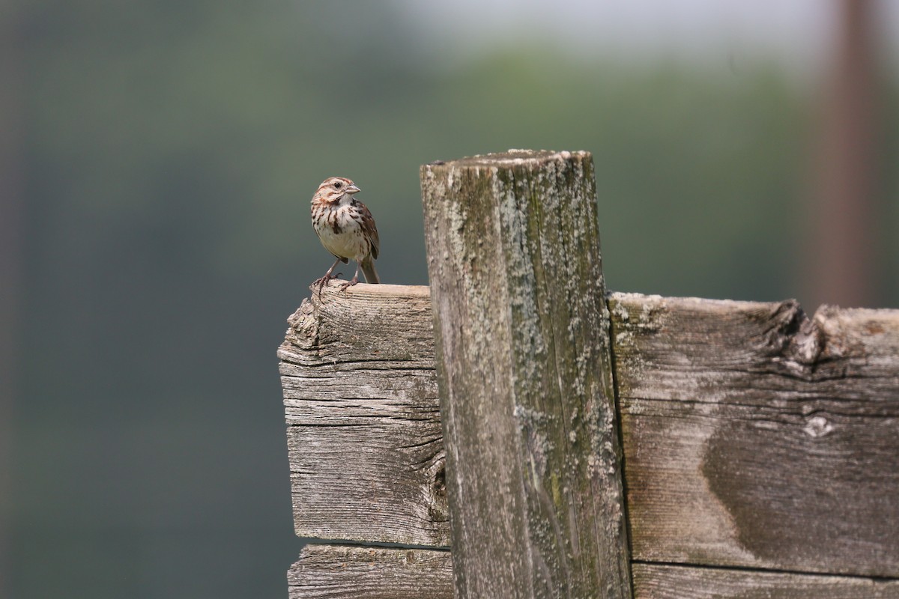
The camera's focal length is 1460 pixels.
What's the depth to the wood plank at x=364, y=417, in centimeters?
135 cm

